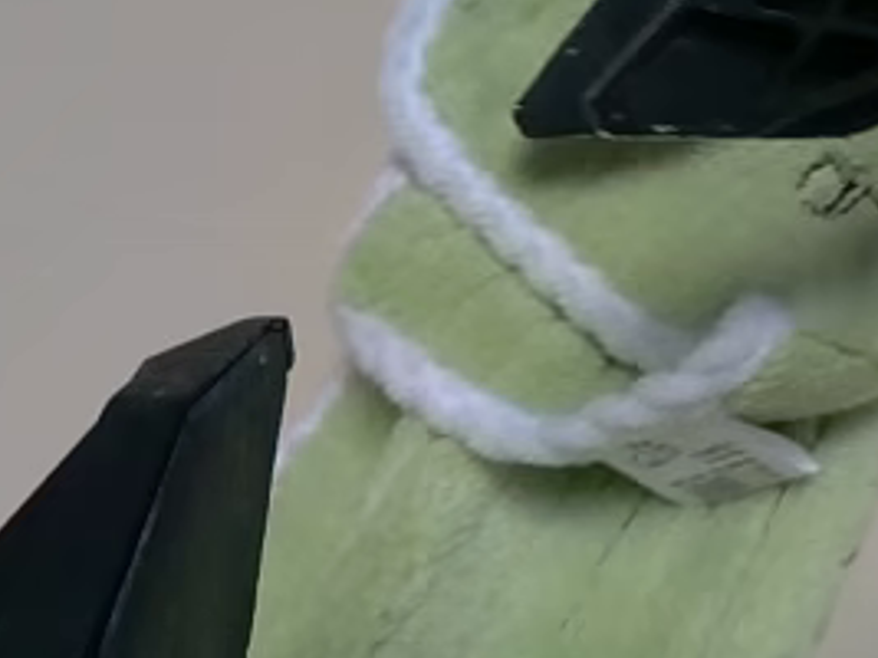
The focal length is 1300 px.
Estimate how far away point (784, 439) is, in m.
0.23
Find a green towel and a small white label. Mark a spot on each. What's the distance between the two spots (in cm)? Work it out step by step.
Green towel: at (514, 643), depth ~ 21.6 cm
Small white label: at (705, 462), depth ~ 22.3 cm
Difference across the image ~ 4.4 cm
Depth difference = 22.3 - 21.6 = 0.7 cm
Distance = sqrt(difference across the image**2 + depth difference**2) = sqrt(4.4**2 + 0.7**2) = 4.5 cm
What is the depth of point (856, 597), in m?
0.22
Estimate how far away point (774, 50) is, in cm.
16.6
